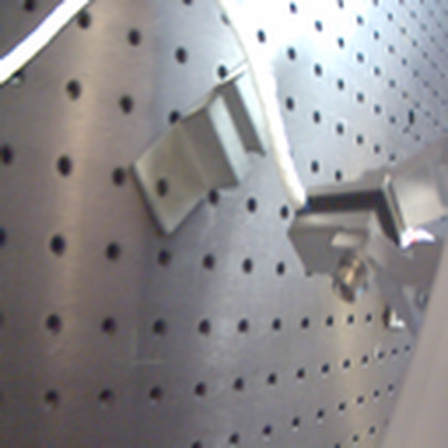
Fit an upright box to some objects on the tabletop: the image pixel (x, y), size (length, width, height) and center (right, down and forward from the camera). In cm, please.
1. gray metal bracket: [208, 148], [5.3, 2.9, 2.8], [-0.9, -2.3, 16.0] cm

